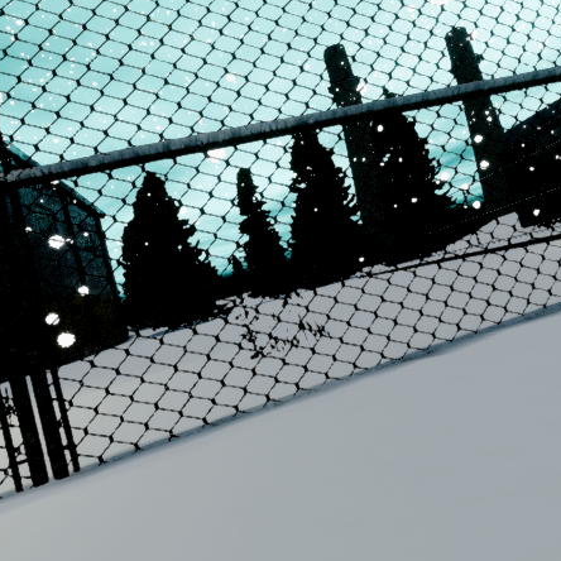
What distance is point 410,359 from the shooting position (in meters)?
2.10

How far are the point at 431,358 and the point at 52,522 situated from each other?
165 centimetres

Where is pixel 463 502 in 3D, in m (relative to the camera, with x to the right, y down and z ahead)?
(0.39, 0.47, 0.86)

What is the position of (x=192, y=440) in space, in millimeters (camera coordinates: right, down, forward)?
(-379, 703, 1890)

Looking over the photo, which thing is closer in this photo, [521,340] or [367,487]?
[367,487]

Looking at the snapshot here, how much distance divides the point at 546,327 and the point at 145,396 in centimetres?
289

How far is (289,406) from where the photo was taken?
1937 mm

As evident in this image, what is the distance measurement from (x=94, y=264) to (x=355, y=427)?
1919 inches

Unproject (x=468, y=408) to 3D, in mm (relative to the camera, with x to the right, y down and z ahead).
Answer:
(613, 413, 1294)

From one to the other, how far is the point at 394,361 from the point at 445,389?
0.57m

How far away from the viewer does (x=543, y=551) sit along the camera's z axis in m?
0.67

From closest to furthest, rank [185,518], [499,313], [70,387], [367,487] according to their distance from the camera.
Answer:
[367,487] → [185,518] → [499,313] → [70,387]

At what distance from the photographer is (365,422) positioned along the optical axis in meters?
1.43

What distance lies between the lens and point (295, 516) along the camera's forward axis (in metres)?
1.01

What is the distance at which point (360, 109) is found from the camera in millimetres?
2131

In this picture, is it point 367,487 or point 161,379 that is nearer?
point 367,487

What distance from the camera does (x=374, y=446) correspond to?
1265 mm

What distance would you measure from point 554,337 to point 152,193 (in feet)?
132

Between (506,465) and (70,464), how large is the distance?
2.00 meters

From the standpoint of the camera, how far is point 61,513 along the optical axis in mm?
1508

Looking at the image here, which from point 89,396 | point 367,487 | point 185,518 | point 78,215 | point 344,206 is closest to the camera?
point 367,487

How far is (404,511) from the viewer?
892mm

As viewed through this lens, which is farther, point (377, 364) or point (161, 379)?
point (161, 379)
